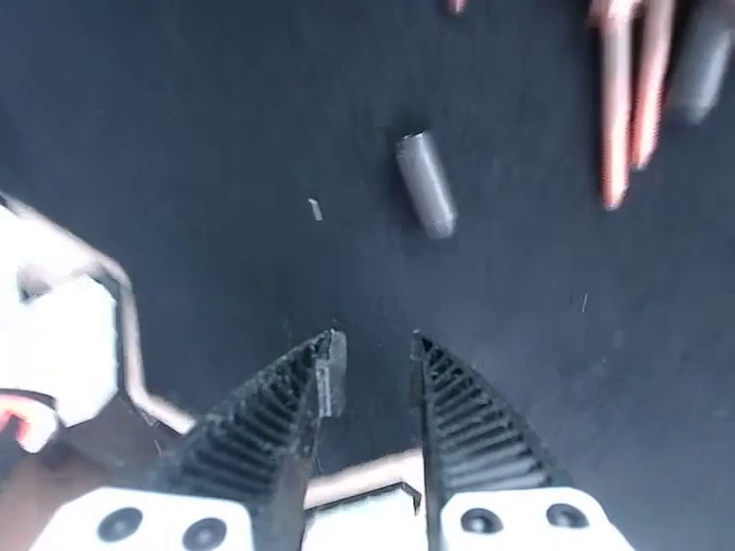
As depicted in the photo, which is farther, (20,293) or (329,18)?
(20,293)

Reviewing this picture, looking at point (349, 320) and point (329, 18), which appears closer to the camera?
point (329, 18)

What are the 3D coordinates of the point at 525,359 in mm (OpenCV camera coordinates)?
(75, 43, 241)

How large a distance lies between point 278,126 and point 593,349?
0.170 metres

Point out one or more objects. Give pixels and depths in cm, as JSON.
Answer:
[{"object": "sleeve", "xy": [427, 184], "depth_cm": 21.6}]

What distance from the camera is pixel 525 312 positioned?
23.4 centimetres

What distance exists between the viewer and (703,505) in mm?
257

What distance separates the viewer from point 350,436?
0.258 meters

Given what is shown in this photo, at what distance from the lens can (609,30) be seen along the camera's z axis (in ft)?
0.631

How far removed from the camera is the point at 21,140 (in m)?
0.225

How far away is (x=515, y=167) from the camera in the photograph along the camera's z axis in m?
0.215

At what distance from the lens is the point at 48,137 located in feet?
0.735

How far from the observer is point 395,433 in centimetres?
25.6

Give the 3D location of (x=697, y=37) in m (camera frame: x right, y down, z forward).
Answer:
(0.119, -0.081, 0.184)

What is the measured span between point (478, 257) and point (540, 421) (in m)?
0.088

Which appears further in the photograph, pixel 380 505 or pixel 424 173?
pixel 380 505

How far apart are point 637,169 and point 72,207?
0.241 m

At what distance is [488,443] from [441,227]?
13.9cm
